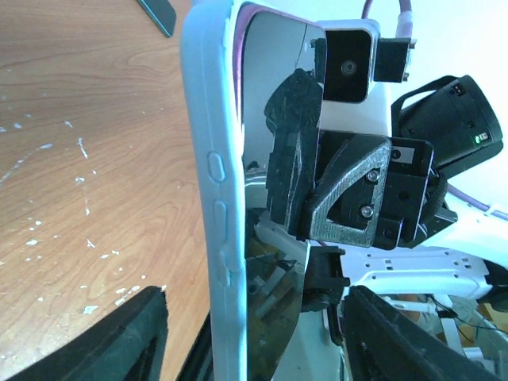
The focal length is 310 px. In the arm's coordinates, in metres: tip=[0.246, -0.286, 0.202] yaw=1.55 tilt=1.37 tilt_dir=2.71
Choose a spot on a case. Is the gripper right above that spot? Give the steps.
Case: pixel (209, 158)
Going straight down, the gripper lands: left of the picture
Offset right in the picture ≈ -0.049 m, ignoring height (the point only appears right of the landing spot because of the viewpoint)
Offset up in the picture ≈ 0.012 m
Picture right, in the arm's axes = (cos(yaw), sin(yaw)) = (cos(1.55), sin(1.55)) = (0.021, 1.000)
Picture up, in the arm's axes = (-sin(yaw), cos(yaw)) = (-1.000, 0.021)
Move = offset right · picture right + offset up · picture up = -0.049 · (0.021, 1.000) + 0.012 · (-1.000, 0.021) = (-0.013, -0.049) m
Goal = tip + move = (0.246, -0.286) + (-0.013, -0.049) = (0.233, -0.335) m
Distance to move = √((-0.013)² + (-0.049)²) = 0.051 m
Lined up (within 0.02 m)? 0.051 ≥ 0.02, so no
